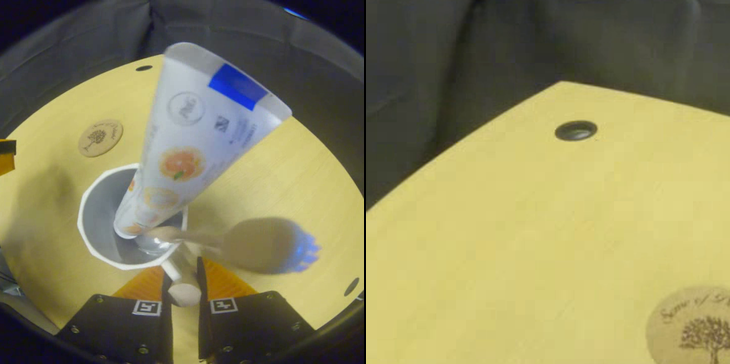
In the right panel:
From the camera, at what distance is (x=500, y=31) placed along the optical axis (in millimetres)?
887

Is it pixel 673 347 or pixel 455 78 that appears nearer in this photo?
pixel 673 347

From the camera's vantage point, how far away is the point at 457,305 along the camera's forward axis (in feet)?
1.109

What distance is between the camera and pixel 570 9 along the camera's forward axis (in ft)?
2.433

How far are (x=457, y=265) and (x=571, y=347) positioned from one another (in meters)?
0.153

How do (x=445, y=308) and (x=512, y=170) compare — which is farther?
(x=512, y=170)

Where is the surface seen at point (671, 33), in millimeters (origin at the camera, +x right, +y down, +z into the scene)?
(183, -300, 625)

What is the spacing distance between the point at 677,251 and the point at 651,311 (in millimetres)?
79

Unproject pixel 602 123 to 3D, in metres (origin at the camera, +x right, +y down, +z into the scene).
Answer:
(0.074, -0.097, 0.569)

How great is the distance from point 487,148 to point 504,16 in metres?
0.493

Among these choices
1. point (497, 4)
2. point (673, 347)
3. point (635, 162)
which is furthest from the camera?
point (497, 4)

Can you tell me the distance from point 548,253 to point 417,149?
71.9 centimetres

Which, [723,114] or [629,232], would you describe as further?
[723,114]

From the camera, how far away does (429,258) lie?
39.3 centimetres

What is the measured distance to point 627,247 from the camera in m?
0.358

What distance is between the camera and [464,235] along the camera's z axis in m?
0.412

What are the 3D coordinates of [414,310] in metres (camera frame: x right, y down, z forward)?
(-0.137, 0.121, 0.342)

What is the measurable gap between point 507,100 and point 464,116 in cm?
15.6

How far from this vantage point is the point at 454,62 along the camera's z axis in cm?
97.5

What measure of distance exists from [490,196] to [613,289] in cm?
20.4

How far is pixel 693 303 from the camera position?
0.947ft

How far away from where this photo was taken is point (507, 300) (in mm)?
332

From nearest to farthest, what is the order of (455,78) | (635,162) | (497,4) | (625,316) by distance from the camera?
(625,316) < (635,162) < (497,4) < (455,78)
